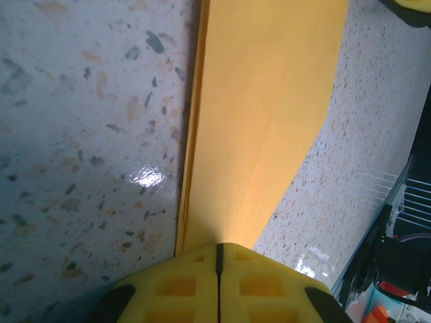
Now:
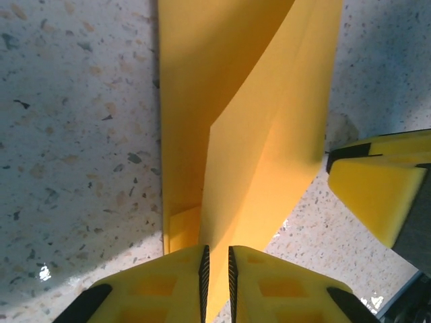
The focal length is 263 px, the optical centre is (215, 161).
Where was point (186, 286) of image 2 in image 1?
on the gripper
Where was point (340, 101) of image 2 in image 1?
[345, 38]
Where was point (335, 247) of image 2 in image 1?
[323, 208]
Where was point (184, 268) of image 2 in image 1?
on the gripper
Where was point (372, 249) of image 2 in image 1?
[344, 211]
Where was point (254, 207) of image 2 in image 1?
[274, 150]
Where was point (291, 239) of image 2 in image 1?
[296, 196]
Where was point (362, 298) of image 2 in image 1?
[333, 261]
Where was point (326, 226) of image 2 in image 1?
[321, 183]
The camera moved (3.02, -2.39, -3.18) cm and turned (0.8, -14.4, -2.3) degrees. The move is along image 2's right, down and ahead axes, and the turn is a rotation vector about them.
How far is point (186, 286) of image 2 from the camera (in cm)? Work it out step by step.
Same point in image 1: it moves with the camera, so can't triangulate
Depth ≈ 6.3 cm
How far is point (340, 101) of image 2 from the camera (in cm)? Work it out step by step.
Same point in image 1: (345, 38)
Lens distortion: small
Corrected for the turn = (345, 38) rotated by (-0.8, 14.4, 2.3) degrees = (446, 28)
Shift in x = 446 − 340 = 106 px
Pixels from centre = 446 − 215 = 231 px
Depth = (focal length × move right − pixels from centre × move ahead) ÷ shift = (263 × 3.02 − 231 × (-3.18)) ÷ 106 = (794.26 − (-734.58)) ÷ 106 = 1528.84 ÷ 106 = 14.4 cm
